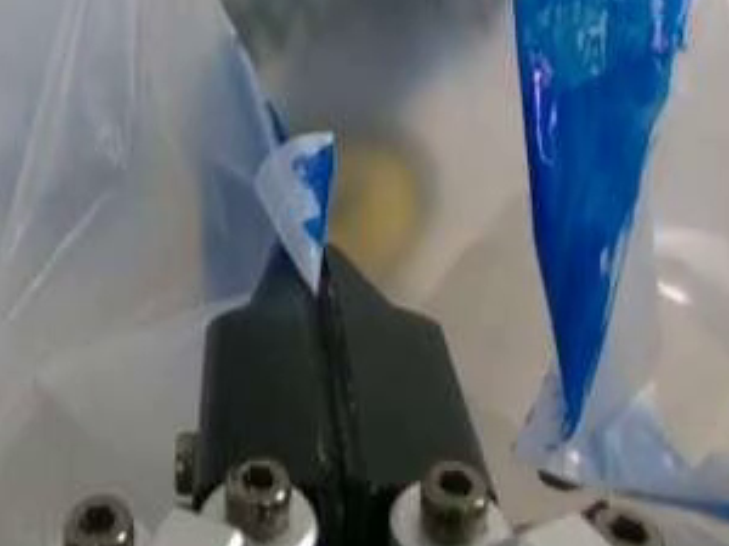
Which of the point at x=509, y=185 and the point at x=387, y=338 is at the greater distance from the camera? point at x=509, y=185
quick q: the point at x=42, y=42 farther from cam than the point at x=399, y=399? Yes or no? yes
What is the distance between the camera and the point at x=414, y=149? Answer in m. 0.324
